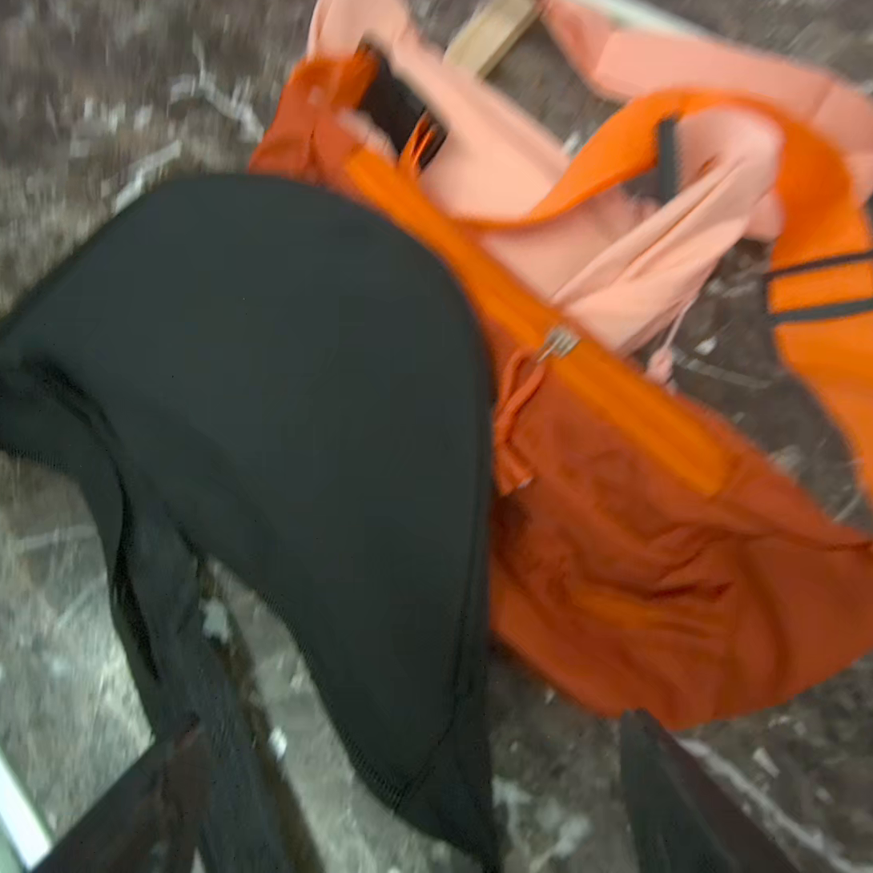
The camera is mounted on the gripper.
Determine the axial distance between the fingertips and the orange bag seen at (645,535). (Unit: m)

about 0.086 meters

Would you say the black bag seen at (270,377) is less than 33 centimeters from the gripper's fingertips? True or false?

true

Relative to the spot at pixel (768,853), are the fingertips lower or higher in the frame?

higher

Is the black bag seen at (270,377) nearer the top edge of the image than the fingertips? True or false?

true

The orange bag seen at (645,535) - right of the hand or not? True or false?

true

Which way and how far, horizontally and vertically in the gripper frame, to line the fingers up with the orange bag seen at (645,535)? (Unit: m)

right 0.076 meters; down 0.036 meters

